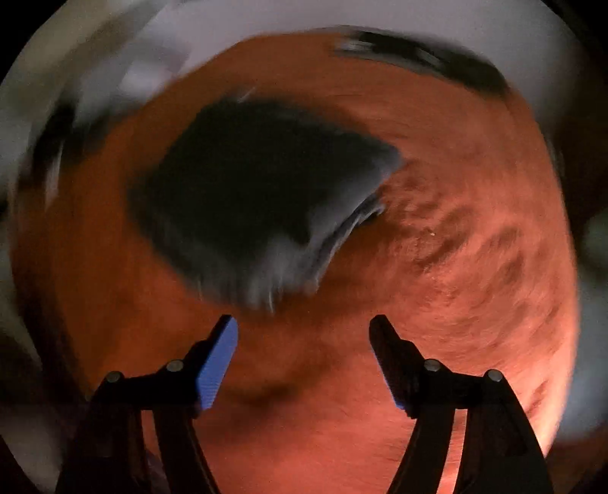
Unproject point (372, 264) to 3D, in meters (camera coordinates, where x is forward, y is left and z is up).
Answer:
(0.222, -0.067, -0.008)

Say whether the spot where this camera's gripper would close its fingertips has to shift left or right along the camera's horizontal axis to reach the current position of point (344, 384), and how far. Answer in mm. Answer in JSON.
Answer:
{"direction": "right", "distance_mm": 33}

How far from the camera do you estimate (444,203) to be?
24.3 centimetres

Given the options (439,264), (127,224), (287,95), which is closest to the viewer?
(439,264)

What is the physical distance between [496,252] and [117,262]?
0.494m

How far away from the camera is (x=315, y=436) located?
0.492 ft

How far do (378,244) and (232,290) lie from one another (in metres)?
0.152

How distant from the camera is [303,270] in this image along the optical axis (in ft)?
0.703

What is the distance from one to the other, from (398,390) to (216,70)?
1.043m

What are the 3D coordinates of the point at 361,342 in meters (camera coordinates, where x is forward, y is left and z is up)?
(0.189, -0.050, -0.074)

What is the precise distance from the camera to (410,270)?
0.699 ft

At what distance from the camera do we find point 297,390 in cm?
17.3

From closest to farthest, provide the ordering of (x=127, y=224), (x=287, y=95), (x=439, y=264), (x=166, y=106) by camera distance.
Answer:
(x=439, y=264) → (x=127, y=224) → (x=287, y=95) → (x=166, y=106)

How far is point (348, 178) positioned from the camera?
23.1 centimetres

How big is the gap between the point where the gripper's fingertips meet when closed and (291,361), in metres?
0.080

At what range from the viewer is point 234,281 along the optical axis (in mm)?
213

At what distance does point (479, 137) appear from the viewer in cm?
29.7

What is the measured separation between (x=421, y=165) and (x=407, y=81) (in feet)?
1.155

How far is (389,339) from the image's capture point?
9.4cm

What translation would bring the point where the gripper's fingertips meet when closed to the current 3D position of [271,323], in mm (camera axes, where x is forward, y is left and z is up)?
(77, 30, -25)

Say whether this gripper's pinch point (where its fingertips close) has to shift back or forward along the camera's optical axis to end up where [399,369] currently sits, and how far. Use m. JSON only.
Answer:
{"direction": "back", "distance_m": 0.053}

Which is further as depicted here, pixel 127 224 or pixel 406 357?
pixel 127 224

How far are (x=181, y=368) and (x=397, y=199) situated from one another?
10.38 inches

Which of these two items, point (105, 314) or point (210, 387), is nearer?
point (210, 387)

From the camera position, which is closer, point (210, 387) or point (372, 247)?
point (210, 387)

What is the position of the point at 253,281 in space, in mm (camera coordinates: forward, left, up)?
(209, 45, -23)
